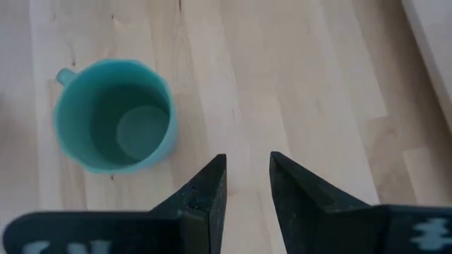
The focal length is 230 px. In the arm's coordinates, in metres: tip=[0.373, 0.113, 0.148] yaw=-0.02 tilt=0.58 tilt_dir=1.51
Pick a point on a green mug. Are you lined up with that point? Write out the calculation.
Green mug: pixel (114, 115)
Spot straight below the gripper: (231, 174)
Error right in the picture: about -0.126 m
Error up in the picture: about 0.060 m
Picture right, in the arm's axes = (cos(yaw), sin(yaw)) = (cos(-0.02), sin(-0.02)) = (1.000, -0.020)
Picture up, in the arm's axes = (-sin(yaw), cos(yaw)) = (0.020, 1.000)
Move = error right * picture right + error up * picture up = -0.126 * (1.000, -0.020) + 0.060 * (0.020, 1.000) = (-0.125, 0.063) m
New position = tip + move = (0.373, 0.113) + (-0.125, 0.063) = (0.248, 0.176) m
Distance to move = sqrt((-0.125)^2 + 0.063^2) = 0.140 m
Lined up (within 0.02 m)? 0.140 >= 0.02, so no
